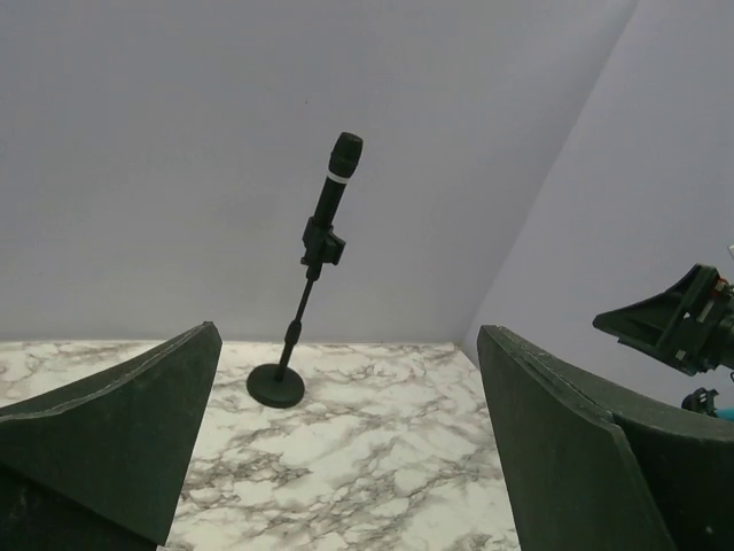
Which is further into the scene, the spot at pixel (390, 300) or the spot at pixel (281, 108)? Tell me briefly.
The spot at pixel (390, 300) is further away.
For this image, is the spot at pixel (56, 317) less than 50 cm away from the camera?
No
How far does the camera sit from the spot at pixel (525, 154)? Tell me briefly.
I'd say 100.9 cm.
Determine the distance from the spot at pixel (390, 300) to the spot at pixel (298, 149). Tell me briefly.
I'd say 43.4 cm.
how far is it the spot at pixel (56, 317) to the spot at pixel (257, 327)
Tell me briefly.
Approximately 35.3 cm.
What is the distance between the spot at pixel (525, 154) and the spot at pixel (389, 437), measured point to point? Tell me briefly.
It comes to 68.1 cm.
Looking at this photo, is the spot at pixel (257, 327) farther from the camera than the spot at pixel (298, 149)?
Yes
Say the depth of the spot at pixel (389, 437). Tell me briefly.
About 83.9 cm from the camera.
